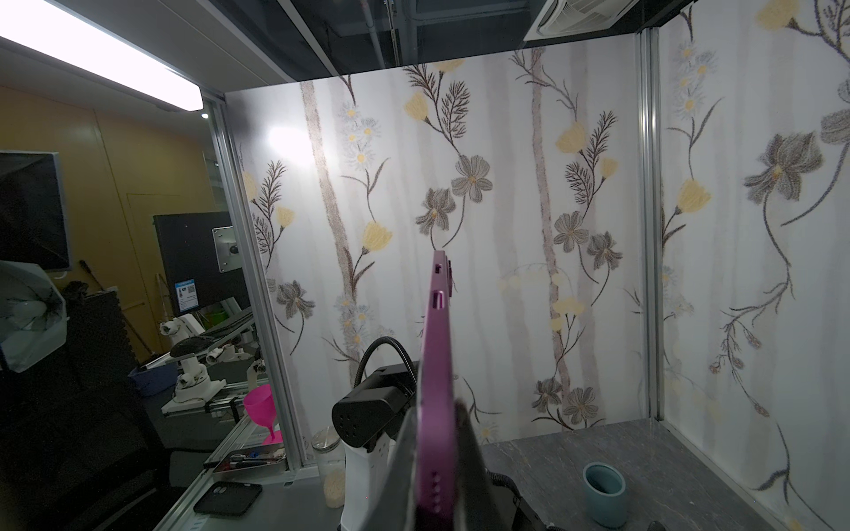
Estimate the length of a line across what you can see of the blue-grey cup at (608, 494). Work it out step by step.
Actual size ≈ 7.3 cm
Opposite edges: (586, 497), (625, 492)
Apparent size = √((625 − 586)² + (497 − 492)²) = 39 px
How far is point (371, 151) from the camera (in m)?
0.74
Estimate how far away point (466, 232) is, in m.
0.79
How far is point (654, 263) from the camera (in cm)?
79.1
